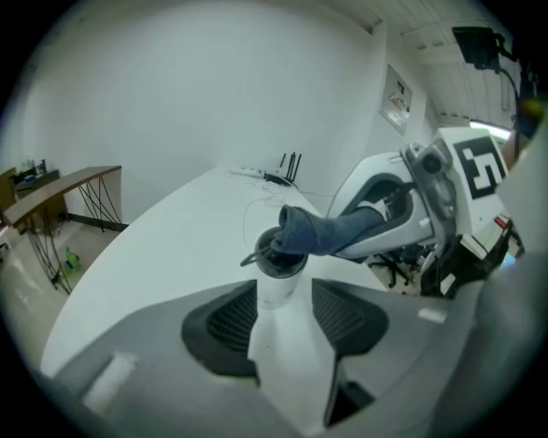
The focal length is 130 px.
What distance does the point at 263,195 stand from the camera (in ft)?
1.879

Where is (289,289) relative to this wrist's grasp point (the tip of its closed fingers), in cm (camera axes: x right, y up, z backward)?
(0.5, -3.6, -3.6)

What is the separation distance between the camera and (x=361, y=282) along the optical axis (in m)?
0.234

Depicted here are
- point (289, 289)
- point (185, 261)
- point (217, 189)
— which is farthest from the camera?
point (217, 189)

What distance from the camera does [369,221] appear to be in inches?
4.02

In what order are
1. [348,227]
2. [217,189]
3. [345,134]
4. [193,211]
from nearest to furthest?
[348,227]
[193,211]
[217,189]
[345,134]

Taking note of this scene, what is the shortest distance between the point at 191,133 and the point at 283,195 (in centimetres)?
82.1

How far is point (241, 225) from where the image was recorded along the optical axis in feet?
1.095

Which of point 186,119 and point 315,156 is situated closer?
point 186,119

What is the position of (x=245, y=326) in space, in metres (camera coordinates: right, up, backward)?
(-0.024, -0.078, -0.074)

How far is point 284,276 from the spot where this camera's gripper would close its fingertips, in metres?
0.027

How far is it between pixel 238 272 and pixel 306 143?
105.7 cm

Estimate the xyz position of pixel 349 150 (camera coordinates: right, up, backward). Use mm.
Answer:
(620, 584, -980)

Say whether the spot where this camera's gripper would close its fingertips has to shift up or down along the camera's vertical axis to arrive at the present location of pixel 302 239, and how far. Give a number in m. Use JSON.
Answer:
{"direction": "up", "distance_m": 0.040}

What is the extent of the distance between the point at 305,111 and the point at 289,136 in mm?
236

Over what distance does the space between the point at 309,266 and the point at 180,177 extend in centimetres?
111.0

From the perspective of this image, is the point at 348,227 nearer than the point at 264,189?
Yes

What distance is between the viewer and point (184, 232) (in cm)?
25.2

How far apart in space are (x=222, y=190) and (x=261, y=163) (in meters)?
0.549

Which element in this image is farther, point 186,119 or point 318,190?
point 318,190

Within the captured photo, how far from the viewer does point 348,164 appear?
1.002m

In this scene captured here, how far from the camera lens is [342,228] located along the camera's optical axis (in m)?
0.091

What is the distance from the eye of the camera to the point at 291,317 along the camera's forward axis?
0.506 feet

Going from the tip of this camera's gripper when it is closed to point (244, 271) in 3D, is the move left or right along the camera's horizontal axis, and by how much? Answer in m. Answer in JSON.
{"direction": "left", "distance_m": 0.069}

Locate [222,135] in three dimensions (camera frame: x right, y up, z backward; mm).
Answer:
(-409, 587, -790)

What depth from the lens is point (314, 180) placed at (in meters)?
1.127

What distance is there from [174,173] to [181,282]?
1.041m
